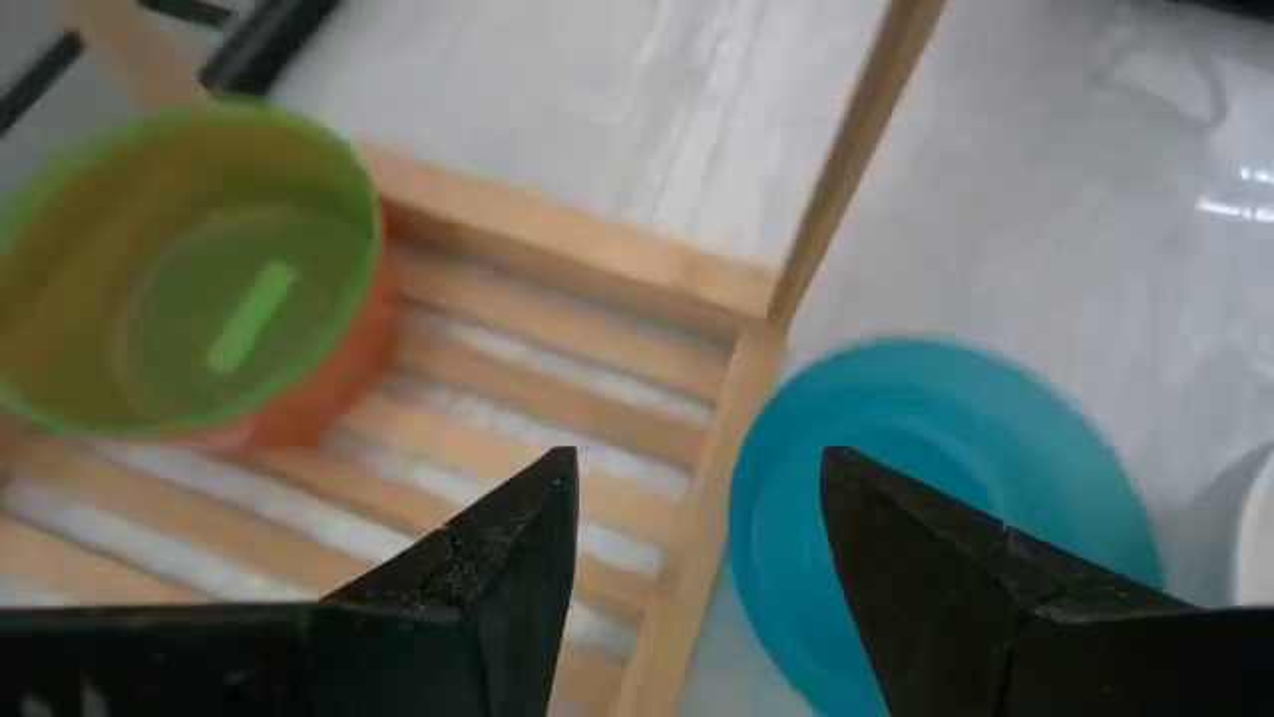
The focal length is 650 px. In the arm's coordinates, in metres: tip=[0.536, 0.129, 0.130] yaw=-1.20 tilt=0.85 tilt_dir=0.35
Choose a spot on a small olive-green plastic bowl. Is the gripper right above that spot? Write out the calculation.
Small olive-green plastic bowl: at (192, 247)
Going straight down, the gripper lands at: (671, 588)
Gap right in the picture ≈ -0.177 m
Gap up in the picture ≈ 0.118 m
Picture right, in the arm's axes = (cos(yaw), sin(yaw)) = (cos(-1.20), sin(-1.20)) = (0.362, -0.932)
Picture up, in the arm's axes = (-sin(yaw), cos(yaw)) = (0.932, 0.362)
Move = gap right × picture right + gap up × picture up = -0.177 × (0.362, -0.932) + 0.118 × (0.932, 0.362) = (0.046, 0.208) m
Goal = tip + move = (0.536, 0.129) + (0.046, 0.208) = (0.582, 0.337) m
Distance to move = √(0.046² + 0.208²) = 0.213 m
Lined up (within 0.02 m)? 0.213 ≥ 0.02, so no
